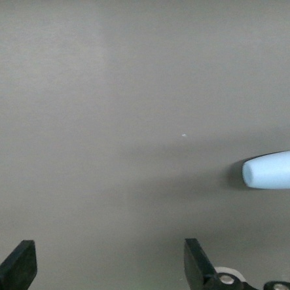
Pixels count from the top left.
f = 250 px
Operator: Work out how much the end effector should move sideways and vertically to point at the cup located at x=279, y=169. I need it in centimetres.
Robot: right by 30.1, up by 1.6
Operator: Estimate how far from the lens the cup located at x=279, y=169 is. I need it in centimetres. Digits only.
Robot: 48.2
